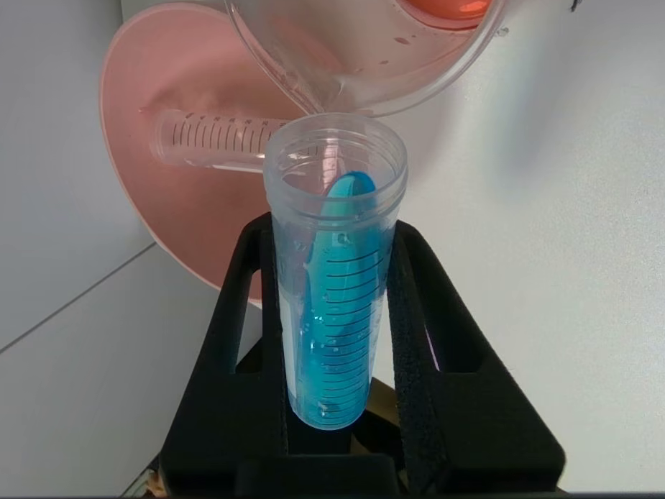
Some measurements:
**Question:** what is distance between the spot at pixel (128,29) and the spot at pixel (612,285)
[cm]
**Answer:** 25.2 cm

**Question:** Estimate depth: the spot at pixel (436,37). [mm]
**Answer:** 201 mm

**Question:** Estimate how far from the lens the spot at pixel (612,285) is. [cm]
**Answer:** 23.5 cm

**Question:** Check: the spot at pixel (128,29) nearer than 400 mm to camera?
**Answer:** yes

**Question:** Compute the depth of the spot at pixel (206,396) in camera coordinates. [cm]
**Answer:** 7.4 cm

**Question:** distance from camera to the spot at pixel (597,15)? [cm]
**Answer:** 18.1 cm

